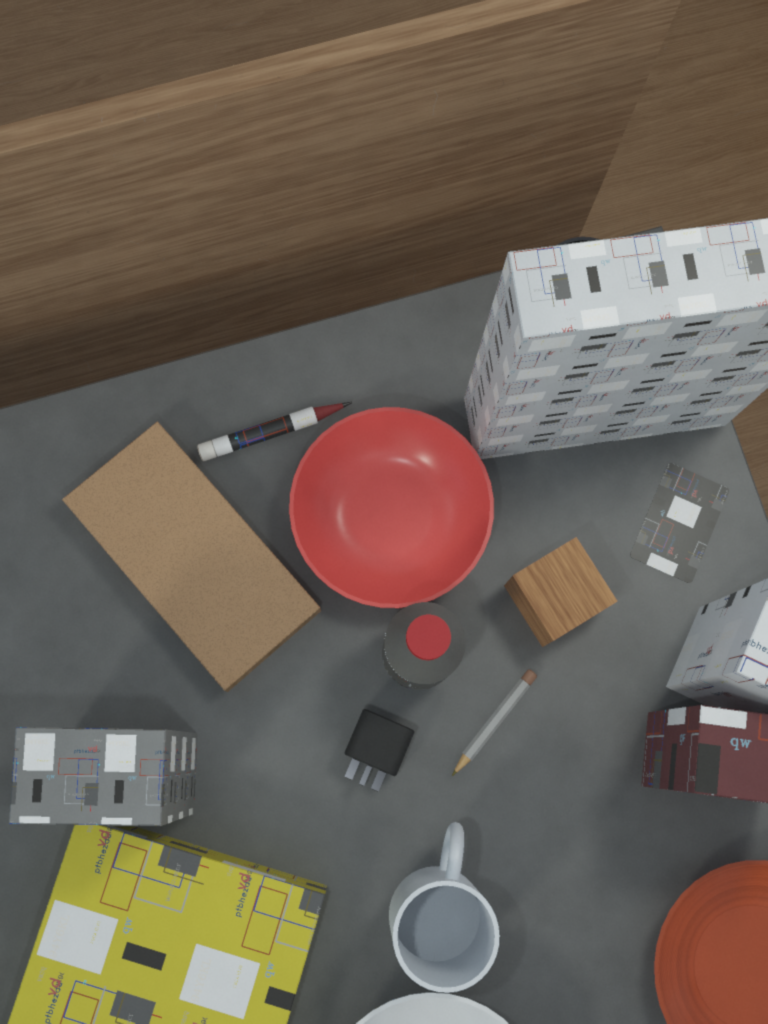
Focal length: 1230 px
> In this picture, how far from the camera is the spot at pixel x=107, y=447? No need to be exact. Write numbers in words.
one hundred centimetres
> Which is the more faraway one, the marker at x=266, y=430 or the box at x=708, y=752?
the marker
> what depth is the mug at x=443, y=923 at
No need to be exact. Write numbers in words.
ninety-three centimetres
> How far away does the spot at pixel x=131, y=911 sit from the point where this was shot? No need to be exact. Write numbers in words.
eighty-seven centimetres
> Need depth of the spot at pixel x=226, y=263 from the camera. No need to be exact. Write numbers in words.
one hundred twelve centimetres
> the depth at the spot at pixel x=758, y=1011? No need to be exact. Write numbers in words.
ninety-two centimetres
